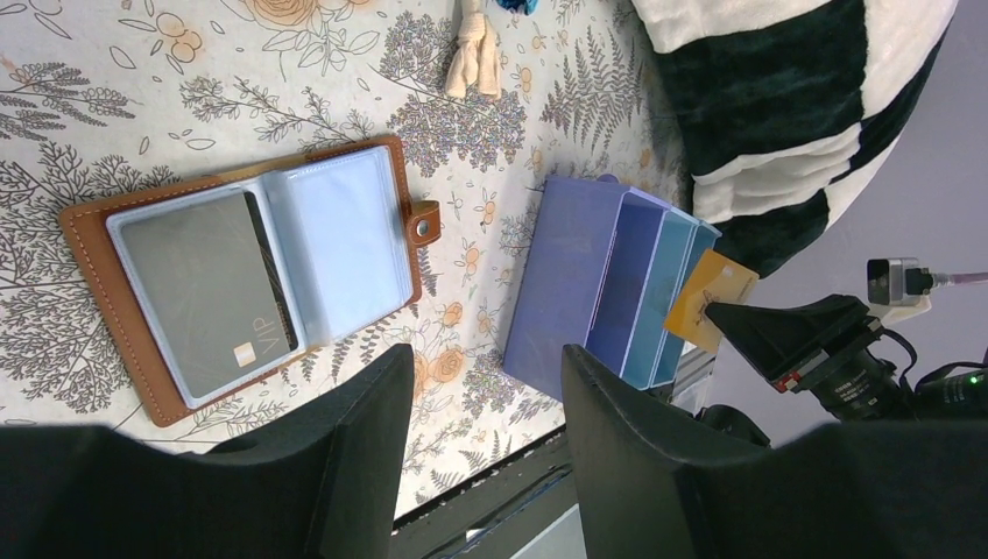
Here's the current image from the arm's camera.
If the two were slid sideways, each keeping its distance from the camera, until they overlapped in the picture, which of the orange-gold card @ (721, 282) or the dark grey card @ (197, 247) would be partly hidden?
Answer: the orange-gold card
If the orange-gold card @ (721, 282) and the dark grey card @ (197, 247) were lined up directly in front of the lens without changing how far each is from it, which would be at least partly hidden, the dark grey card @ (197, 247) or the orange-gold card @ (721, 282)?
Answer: the orange-gold card
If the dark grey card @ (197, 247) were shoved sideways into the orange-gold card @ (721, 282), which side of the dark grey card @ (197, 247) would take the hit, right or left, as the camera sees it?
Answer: right
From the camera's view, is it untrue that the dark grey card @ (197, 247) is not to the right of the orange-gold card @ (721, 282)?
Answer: no
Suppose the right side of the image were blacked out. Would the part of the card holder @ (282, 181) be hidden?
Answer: no
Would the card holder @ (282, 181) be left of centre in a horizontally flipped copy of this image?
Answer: no
